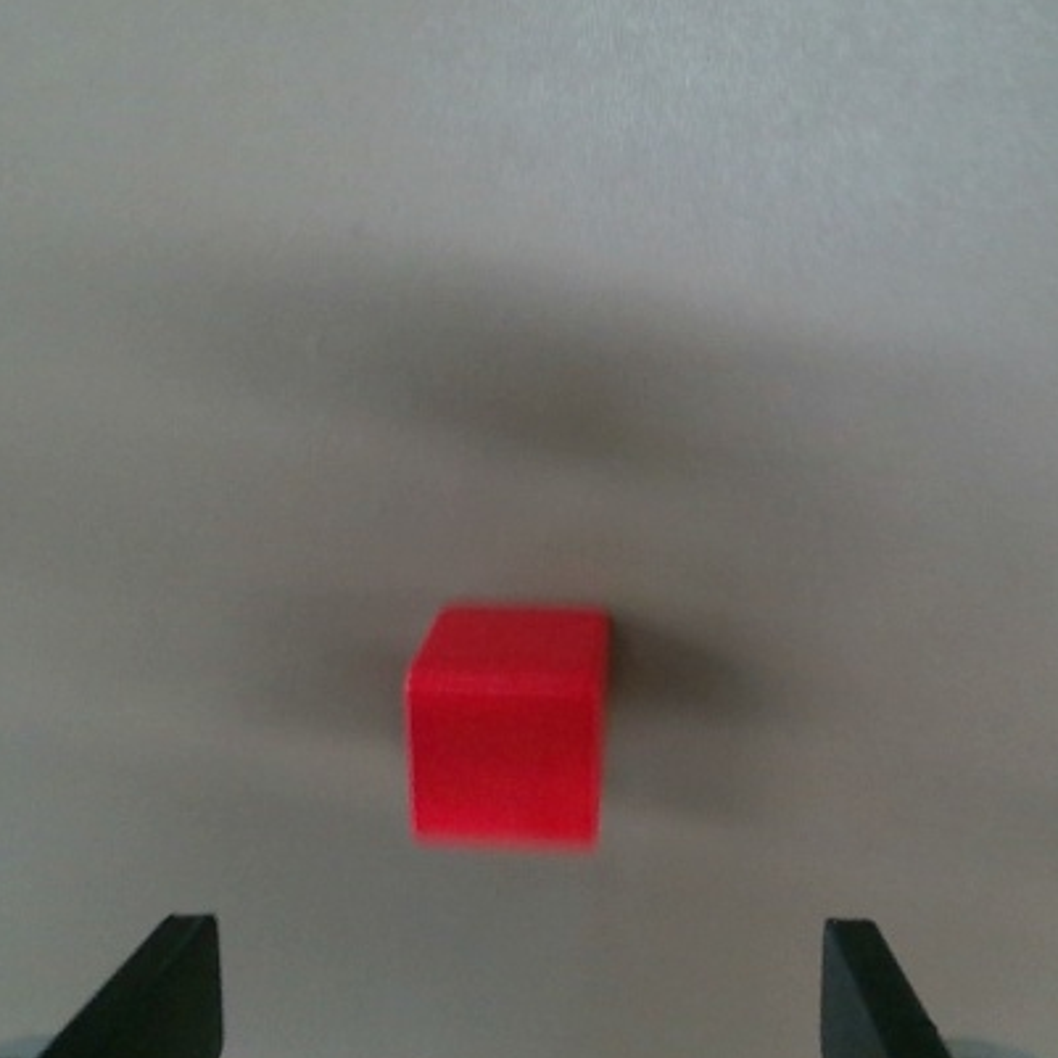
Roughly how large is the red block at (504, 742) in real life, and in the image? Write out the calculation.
Physical span ~ 6.5 cm
Endpoints: (501, 845), (509, 608)
Apparent span = sqrt((509 - 501)**2 + (845 - 608)**2) = 237 px
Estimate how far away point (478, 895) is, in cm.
32.6
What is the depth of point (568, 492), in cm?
28.2
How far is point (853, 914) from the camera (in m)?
0.32
